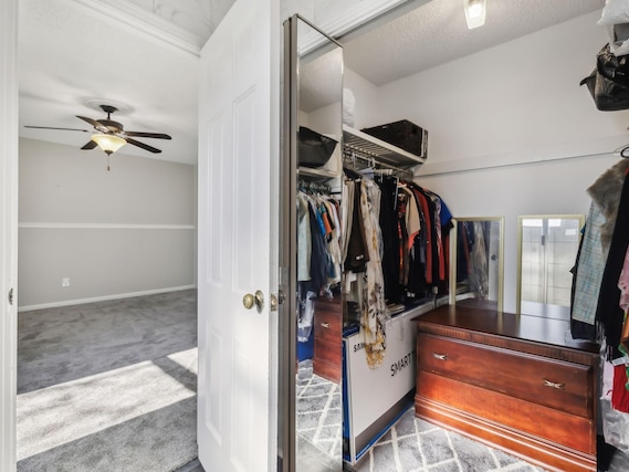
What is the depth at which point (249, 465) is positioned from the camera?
1.11 meters

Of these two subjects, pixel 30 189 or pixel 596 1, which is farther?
pixel 30 189

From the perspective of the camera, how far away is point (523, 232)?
203 cm

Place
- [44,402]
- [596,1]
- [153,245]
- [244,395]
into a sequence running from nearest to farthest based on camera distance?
[244,395] → [596,1] → [44,402] → [153,245]

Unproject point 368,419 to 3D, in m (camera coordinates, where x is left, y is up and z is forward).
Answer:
(-0.31, -1.05, 1.71)

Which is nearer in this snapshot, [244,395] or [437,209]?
[244,395]

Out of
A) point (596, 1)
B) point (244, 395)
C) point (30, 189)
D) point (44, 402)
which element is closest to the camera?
point (244, 395)

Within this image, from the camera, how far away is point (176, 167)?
609cm

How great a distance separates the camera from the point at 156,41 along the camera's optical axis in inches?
52.9

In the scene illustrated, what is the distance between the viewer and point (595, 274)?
4.27ft

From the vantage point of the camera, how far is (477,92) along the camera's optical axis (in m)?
2.23

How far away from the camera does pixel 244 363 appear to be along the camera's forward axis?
115 centimetres

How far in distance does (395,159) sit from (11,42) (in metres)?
2.13

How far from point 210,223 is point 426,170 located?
1825mm

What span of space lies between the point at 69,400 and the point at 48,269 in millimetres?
3574

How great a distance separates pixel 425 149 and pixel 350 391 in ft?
6.15

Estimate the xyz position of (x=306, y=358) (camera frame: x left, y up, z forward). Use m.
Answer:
(0.03, -0.53, 1.31)

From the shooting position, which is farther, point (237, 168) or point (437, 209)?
point (437, 209)

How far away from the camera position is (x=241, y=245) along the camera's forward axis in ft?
3.80

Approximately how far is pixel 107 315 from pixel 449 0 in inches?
205

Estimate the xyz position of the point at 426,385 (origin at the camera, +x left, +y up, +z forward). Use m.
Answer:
(-0.73, -0.97, 1.93)

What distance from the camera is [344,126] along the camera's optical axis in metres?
1.73

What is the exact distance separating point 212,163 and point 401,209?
1.24m
